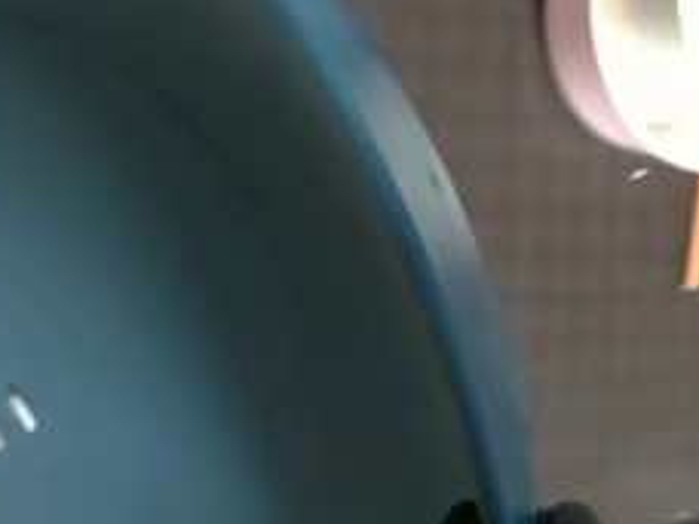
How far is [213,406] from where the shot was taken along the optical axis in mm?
131

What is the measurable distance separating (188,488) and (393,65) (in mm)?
245

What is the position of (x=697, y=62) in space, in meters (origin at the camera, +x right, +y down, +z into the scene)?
(0.114, -0.065, 0.312)

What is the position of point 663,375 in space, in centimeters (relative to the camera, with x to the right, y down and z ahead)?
(13.6, 5.0, 42.1)

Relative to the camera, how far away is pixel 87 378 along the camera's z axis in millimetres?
143

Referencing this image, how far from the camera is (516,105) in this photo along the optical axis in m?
0.380

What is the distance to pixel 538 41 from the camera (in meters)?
0.383

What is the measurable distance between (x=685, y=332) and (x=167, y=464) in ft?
1.098

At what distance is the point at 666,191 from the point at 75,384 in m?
0.327

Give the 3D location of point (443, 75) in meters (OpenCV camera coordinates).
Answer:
(0.035, -0.069, 0.366)

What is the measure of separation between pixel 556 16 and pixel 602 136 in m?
0.058

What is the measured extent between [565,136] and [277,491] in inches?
11.46

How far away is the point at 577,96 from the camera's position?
14.75 inches

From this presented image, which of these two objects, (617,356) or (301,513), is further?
(617,356)

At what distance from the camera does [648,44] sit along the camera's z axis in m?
0.328

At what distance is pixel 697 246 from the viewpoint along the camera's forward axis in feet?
1.392

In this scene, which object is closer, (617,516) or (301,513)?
(301,513)

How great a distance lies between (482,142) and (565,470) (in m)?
0.136

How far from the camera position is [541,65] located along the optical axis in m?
0.384

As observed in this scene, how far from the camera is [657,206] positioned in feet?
1.359
